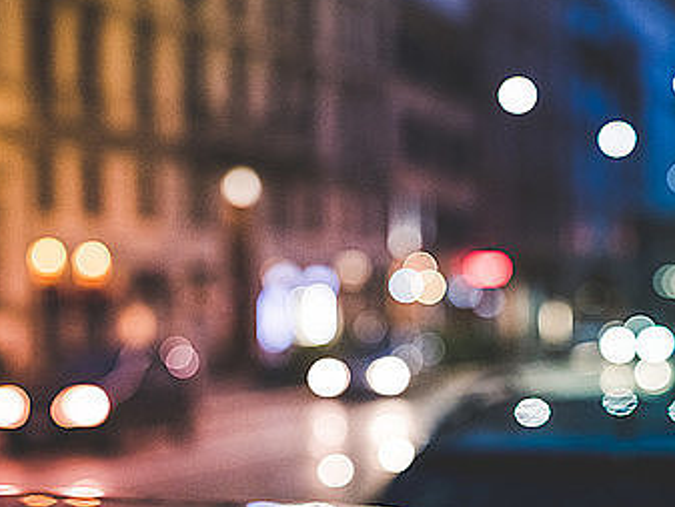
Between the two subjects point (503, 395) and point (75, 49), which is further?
point (75, 49)

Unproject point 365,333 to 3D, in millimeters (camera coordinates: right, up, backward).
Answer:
(898, -2571, -46287)

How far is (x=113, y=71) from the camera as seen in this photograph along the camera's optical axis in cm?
3554

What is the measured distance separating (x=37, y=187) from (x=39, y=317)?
311 centimetres

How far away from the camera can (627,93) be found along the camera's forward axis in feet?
250

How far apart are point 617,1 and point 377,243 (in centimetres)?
3224

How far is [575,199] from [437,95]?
15.3 m

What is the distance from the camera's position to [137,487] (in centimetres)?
1585

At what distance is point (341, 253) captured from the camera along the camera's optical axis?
48.3 meters

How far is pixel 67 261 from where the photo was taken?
1205 inches

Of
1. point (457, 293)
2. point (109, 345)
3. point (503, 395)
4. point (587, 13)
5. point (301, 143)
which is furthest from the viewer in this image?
point (587, 13)

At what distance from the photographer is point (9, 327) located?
97.4 ft

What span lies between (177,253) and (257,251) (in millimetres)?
4438

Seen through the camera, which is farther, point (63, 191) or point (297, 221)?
point (297, 221)

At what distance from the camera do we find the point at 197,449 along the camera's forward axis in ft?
68.1

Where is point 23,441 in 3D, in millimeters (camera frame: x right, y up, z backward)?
(-4263, -2552, -19331)

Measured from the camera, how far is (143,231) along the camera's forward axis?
36.6 metres

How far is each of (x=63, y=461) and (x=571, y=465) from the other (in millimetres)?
14591

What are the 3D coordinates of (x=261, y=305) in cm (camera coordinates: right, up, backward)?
(-224, -153, -4232)

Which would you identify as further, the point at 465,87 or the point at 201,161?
the point at 465,87

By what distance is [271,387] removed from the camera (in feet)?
120

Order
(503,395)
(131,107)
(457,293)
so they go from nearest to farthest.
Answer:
(503,395) < (131,107) < (457,293)

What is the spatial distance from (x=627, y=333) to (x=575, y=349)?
2.45 meters
